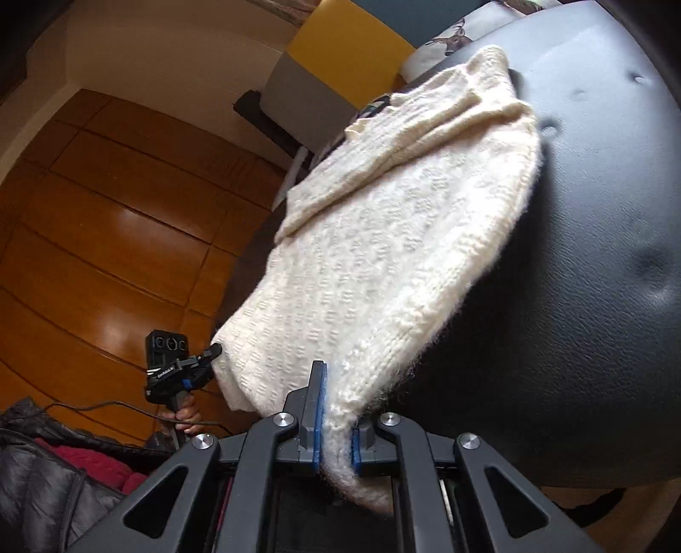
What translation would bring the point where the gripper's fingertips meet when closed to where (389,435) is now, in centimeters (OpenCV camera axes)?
(1.6, 0.8, -5.5)

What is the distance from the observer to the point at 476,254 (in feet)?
0.31

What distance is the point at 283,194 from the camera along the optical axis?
105.0cm

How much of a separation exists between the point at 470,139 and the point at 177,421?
0.51 meters

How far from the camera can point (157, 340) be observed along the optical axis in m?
0.38

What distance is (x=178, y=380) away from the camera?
0.34m

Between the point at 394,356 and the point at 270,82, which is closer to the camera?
the point at 394,356

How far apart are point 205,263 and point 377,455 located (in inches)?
56.94

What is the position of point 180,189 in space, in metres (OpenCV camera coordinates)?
(-0.910, -0.634, 1.260)

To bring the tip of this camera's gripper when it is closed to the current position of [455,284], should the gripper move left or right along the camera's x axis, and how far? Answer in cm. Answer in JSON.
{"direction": "right", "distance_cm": 4.7}

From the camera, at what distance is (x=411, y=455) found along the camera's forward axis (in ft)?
0.20

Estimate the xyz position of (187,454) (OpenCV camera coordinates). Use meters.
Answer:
(-0.043, 0.047, 0.058)

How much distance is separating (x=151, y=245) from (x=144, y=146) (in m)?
0.74

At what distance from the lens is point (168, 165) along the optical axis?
1.23 m

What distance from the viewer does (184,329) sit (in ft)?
3.89

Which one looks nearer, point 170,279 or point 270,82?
point 270,82

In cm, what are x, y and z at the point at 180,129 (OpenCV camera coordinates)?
(-104.8, -113.9, 127.5)

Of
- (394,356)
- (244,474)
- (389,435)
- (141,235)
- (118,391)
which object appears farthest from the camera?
(141,235)

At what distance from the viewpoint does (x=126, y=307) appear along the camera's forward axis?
1.02m

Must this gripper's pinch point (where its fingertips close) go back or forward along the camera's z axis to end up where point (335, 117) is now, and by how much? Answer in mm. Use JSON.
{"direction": "forward", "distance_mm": 797}

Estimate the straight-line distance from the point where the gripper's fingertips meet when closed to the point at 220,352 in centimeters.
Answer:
25.3

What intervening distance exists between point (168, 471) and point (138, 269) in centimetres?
143.4

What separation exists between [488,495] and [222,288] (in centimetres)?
145.7

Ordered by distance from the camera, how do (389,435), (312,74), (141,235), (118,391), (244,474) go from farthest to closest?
(141,235) > (118,391) > (312,74) > (389,435) > (244,474)

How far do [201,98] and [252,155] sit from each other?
22.89 inches

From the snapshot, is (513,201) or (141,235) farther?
(141,235)

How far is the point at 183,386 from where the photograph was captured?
13.97 inches
